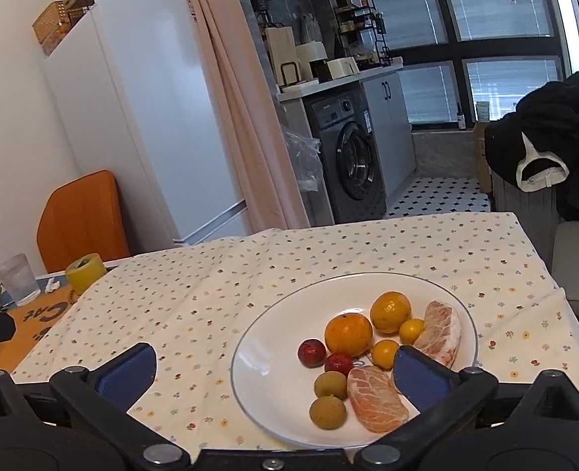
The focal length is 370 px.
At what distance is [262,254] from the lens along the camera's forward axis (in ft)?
1.862

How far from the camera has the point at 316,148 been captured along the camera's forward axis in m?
1.615

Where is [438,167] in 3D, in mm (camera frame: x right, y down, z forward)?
(1130, -528, 2631)

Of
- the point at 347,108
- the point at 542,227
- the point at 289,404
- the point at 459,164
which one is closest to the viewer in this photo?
the point at 289,404

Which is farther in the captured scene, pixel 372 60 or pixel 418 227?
pixel 372 60

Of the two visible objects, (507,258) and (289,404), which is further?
(507,258)

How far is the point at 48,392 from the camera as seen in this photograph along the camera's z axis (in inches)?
2.86

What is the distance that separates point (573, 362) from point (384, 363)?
0.554ft

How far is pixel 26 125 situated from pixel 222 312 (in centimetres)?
129.2

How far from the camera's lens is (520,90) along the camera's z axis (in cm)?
209.5

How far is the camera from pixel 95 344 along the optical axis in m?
0.444

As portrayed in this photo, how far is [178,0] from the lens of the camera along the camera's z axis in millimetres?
1080

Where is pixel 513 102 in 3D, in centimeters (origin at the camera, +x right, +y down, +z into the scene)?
(159.2, -96.4, 216.7)

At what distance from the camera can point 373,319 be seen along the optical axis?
323 mm

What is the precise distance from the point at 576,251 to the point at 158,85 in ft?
4.343

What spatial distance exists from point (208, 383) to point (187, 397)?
0.084 ft

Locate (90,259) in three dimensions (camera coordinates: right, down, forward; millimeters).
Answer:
(-385, 42, 644)

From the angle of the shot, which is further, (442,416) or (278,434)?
(278,434)

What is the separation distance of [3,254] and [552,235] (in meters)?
1.938

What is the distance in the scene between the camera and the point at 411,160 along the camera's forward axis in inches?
102.82

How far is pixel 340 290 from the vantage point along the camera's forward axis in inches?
14.55

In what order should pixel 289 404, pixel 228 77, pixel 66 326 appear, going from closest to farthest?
pixel 289 404
pixel 66 326
pixel 228 77

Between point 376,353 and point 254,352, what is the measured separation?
0.108 metres
